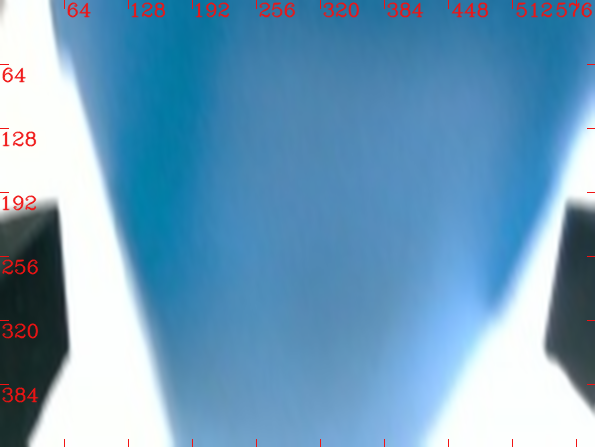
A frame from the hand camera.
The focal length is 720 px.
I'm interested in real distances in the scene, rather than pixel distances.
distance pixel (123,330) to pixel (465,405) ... 146 millimeters
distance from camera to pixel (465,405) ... 300 millimeters
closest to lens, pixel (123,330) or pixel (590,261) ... pixel (590,261)
